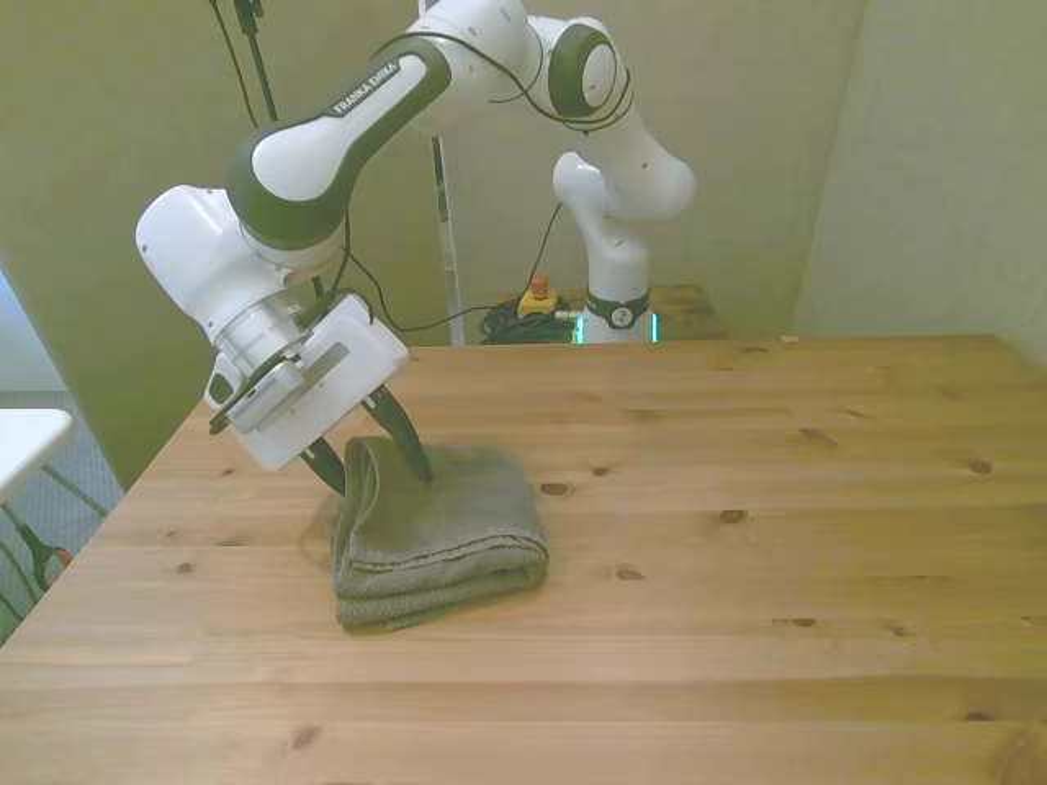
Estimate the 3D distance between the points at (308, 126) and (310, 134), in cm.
0.9
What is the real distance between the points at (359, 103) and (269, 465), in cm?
35.1
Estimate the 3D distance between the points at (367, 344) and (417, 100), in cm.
23.2
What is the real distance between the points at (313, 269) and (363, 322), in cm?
10.4
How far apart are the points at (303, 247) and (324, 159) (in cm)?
7.7
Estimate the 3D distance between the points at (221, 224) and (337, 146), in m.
0.136
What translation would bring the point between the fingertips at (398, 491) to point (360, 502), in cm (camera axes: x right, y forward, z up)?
-3.9, 0.6, -1.2
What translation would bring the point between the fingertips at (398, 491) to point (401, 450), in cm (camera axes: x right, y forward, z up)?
0.9, -3.0, 4.3
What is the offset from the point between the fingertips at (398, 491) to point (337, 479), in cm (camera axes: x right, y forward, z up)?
-6.0, 0.0, 1.1
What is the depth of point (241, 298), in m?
0.571
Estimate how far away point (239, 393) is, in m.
0.615
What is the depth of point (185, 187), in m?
0.584
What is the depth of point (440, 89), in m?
0.628
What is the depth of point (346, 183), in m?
0.541
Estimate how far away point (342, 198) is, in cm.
54.1
